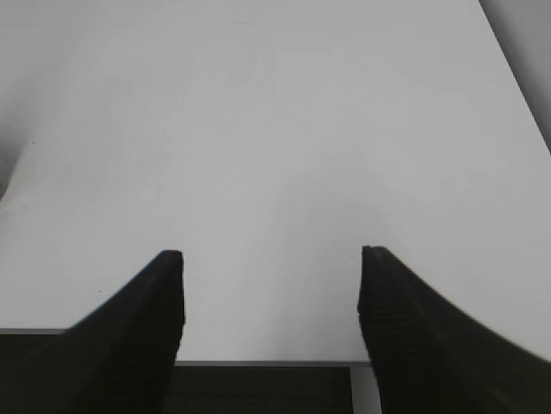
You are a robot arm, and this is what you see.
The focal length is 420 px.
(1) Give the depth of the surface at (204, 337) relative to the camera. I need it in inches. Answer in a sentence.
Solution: The range from the camera to the surface at (204, 337) is 13.2 in.
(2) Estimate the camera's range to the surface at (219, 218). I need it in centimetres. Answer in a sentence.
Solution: The camera sees the surface at (219, 218) at a depth of 39.5 cm.
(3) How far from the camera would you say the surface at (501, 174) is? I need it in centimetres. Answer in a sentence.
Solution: The range from the camera to the surface at (501, 174) is 41.1 cm.
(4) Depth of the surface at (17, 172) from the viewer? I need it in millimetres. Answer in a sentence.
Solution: The estimated depth of the surface at (17, 172) from the camera is 435 mm.
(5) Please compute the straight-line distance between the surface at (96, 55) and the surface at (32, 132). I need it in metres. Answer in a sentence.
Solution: The surface at (96, 55) and the surface at (32, 132) are 0.134 m apart.
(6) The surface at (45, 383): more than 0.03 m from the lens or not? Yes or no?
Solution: Yes
